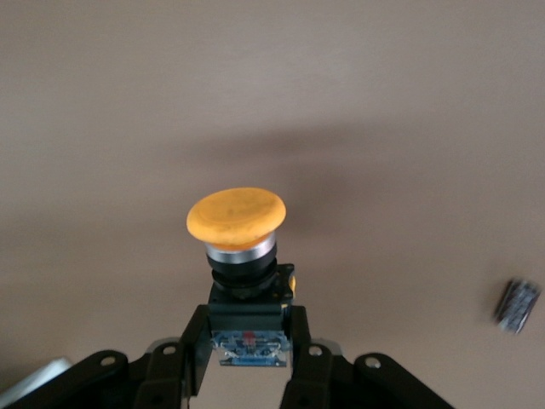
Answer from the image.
The button located at (x=236, y=224) and point (x=304, y=327) sit about 5.2 centimetres from each other.
Point (x=464, y=104) and point (x=278, y=83) sit about 20.7 centimetres from each other.
The camera is separated from the button located at (x=236, y=224) by 12.7 centimetres.
Point (x=199, y=344) lies at roughly 13.2 centimetres from the camera.
The range from the camera to point (x=278, y=83) is 36.2 centimetres.
In this image, the depth of point (x=401, y=315) is roughly 44.4 centimetres.
